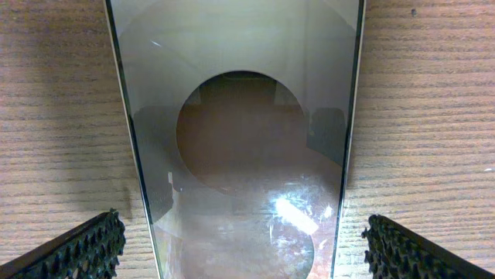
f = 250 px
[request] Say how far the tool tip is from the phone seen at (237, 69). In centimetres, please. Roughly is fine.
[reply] 6 cm
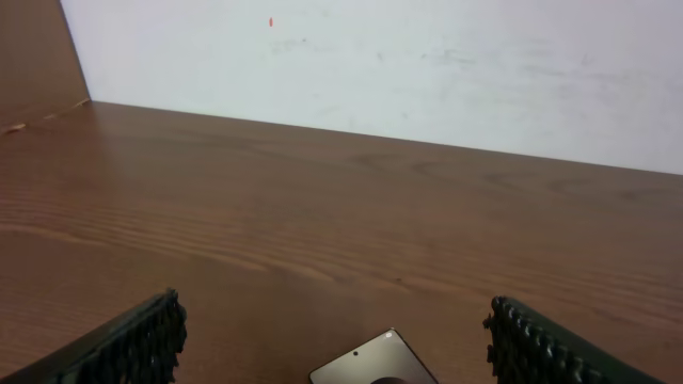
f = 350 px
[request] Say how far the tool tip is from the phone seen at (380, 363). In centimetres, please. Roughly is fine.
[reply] 18 cm
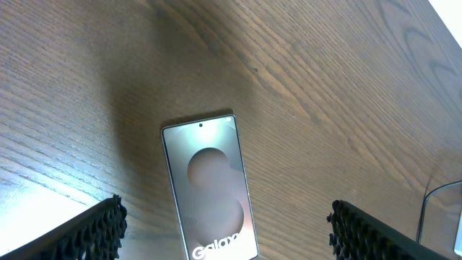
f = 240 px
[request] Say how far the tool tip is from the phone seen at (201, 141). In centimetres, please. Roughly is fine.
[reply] 14 cm
